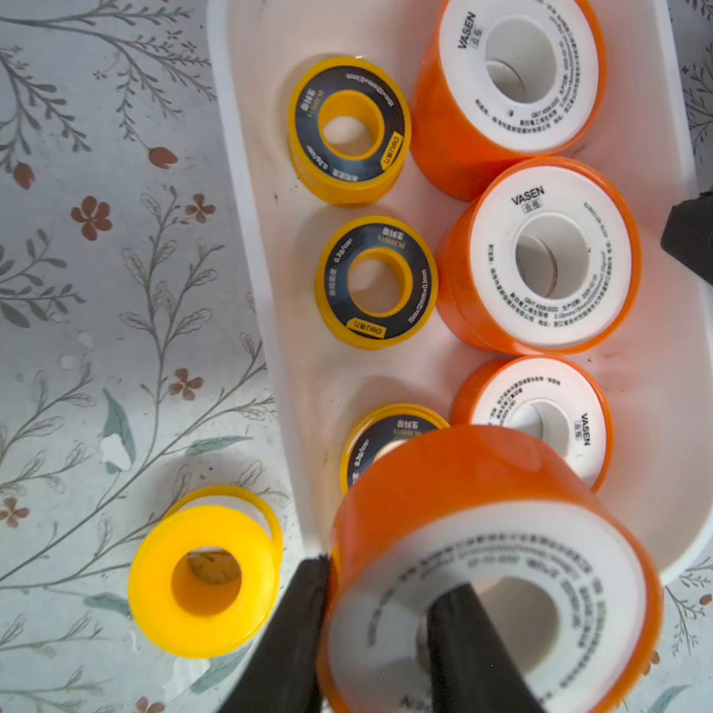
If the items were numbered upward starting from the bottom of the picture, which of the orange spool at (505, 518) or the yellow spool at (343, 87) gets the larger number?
the yellow spool
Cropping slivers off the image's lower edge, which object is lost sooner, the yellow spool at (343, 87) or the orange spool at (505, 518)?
the orange spool
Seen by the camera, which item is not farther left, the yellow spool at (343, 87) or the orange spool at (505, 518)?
the orange spool
